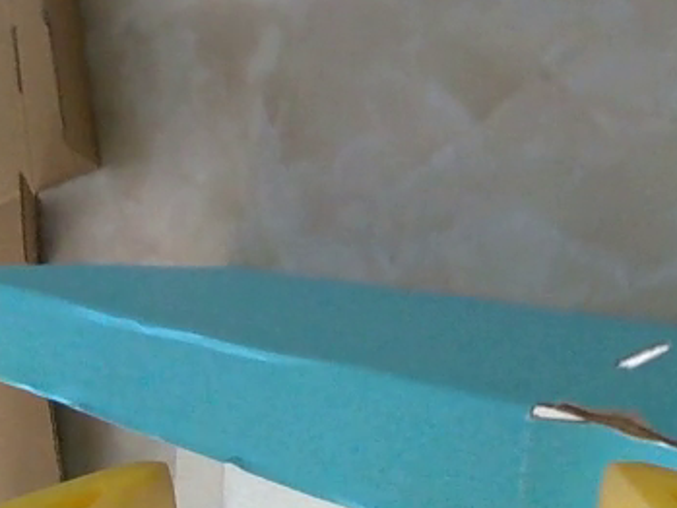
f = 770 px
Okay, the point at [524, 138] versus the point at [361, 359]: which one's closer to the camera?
The point at [361, 359] is closest.
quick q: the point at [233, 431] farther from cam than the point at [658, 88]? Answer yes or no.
no
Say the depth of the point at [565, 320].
Its depth is about 9.1 in.
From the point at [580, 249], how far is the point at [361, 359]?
That's roughly 4.8 in.
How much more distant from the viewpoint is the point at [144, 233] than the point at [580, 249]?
By about 4.8 in.
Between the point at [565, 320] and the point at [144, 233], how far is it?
About 8.5 in.
